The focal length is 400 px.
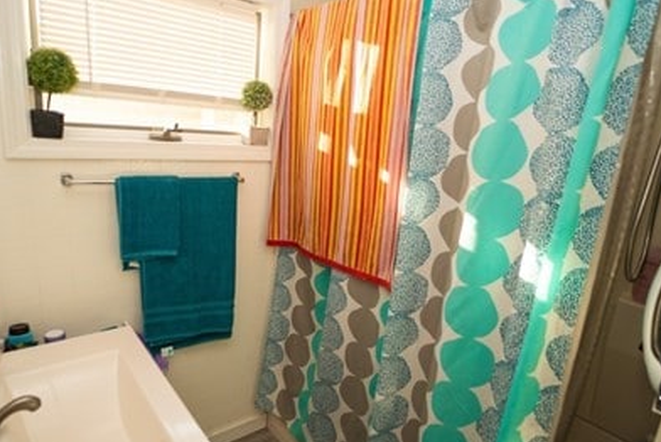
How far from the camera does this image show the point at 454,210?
1156 mm

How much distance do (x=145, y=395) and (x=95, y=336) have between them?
408 millimetres

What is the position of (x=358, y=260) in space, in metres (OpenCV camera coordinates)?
(0.10, 0.14, 1.43)

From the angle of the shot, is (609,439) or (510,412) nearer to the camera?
(510,412)

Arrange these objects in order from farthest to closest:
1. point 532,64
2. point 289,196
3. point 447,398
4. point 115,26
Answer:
point 289,196 > point 115,26 > point 447,398 > point 532,64

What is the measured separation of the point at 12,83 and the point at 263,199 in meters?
0.94

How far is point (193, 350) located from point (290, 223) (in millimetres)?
705

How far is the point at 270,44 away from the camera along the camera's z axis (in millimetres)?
1696

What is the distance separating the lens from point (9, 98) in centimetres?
117

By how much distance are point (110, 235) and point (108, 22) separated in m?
0.74

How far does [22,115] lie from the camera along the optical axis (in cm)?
120

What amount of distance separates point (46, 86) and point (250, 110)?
0.72m

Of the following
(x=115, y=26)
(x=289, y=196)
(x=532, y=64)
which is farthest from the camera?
(x=289, y=196)

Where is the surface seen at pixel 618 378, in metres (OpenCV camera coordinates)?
(1.18, 0.65, 1.63)

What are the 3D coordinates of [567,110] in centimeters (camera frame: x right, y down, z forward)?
(54, -25, 91)

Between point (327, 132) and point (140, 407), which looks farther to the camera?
point (327, 132)

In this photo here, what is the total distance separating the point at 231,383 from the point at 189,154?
1.11 metres

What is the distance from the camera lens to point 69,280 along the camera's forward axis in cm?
138

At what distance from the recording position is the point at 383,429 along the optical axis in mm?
1345

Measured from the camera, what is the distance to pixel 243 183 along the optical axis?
170cm

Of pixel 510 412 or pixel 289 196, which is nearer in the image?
pixel 510 412

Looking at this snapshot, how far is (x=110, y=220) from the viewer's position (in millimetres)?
1428

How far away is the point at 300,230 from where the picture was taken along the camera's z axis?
1.70 m
